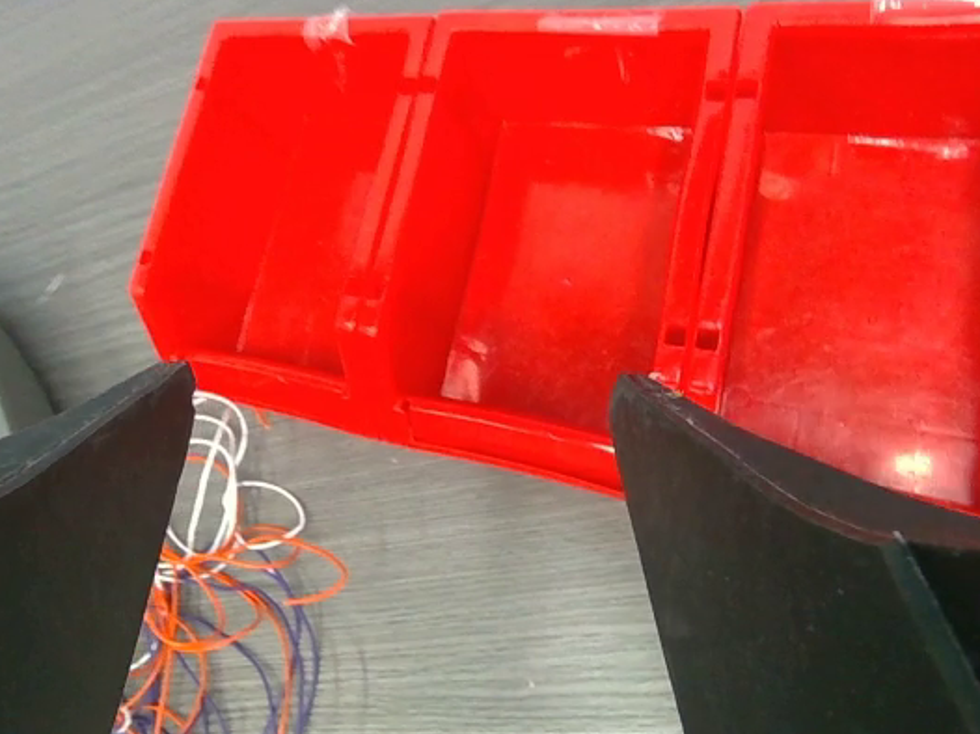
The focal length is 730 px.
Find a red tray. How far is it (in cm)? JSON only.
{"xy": [431, 224], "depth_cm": 31.0}
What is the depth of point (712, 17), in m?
0.259
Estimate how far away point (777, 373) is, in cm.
29.3
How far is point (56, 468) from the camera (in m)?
0.095
